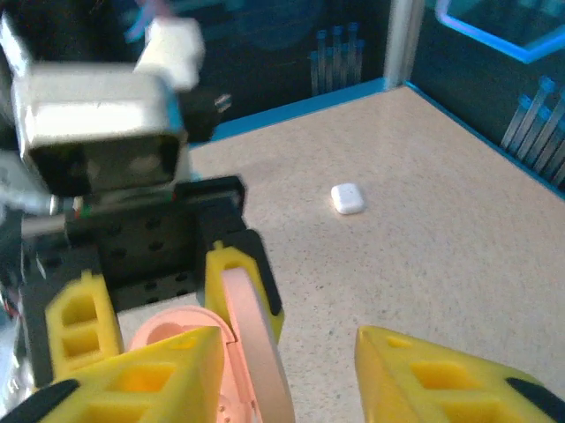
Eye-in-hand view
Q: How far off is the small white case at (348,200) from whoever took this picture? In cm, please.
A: Around 54.4 cm.
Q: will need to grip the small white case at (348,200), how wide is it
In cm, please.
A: Best guess: 4.5 cm.
